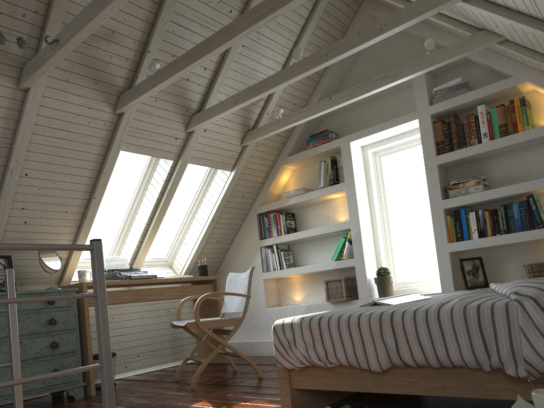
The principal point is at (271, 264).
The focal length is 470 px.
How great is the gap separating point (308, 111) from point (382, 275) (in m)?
1.42

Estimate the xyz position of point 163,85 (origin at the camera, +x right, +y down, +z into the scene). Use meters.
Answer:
(-0.65, -1.07, 2.79)

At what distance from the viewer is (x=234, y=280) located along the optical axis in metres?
3.68

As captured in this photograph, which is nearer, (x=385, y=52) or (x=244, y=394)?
(x=244, y=394)

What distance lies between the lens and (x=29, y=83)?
259 cm

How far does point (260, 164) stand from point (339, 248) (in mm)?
1085

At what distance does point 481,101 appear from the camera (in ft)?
10.9

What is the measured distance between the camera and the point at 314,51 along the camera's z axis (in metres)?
3.85

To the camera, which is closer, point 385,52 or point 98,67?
point 98,67

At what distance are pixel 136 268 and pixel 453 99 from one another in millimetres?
2895

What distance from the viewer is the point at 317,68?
2.79 meters

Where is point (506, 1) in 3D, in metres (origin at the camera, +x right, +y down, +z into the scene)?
(1.04, -1.16, 2.07)

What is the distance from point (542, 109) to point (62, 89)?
312 cm

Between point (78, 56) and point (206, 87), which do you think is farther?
point (206, 87)

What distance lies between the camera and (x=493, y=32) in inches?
106

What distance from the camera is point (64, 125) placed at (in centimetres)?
294

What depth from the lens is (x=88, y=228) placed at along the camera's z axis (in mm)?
3527

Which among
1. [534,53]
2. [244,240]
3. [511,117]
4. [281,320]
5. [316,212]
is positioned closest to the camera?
[281,320]

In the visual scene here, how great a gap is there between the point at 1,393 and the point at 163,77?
83.8 inches

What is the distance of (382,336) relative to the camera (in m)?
1.70

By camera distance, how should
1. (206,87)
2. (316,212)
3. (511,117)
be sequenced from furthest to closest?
1. (316,212)
2. (206,87)
3. (511,117)

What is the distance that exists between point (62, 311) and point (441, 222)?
2754 mm

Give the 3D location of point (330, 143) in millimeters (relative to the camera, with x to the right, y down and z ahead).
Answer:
(509, -1055, 4053)
